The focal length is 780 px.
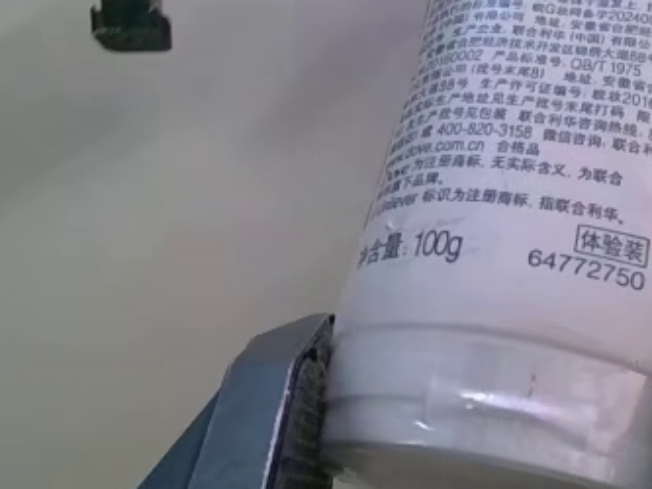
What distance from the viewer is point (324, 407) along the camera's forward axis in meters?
0.082

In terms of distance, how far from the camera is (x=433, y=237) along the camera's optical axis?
83 millimetres

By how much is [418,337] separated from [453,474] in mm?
14

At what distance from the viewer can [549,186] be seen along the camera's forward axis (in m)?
0.082

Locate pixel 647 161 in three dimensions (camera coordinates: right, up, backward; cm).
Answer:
(3.6, 0.9, -8.5)

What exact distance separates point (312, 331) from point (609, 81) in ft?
0.148

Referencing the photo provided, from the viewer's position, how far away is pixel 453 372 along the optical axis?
73 millimetres

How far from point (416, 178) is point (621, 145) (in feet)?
0.077

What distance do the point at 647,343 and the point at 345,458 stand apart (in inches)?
1.29

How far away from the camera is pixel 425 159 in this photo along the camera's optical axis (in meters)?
0.091

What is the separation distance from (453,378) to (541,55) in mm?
43

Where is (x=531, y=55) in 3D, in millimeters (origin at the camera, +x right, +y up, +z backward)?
(25, 23, -93)

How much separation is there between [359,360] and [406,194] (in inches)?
0.83

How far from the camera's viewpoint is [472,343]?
0.074 m

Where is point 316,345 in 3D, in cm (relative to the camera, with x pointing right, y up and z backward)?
(-0.1, -1.1, -8.6)

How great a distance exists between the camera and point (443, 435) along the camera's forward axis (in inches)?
2.75

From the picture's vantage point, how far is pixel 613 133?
0.281 feet

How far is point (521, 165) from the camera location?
0.276 feet
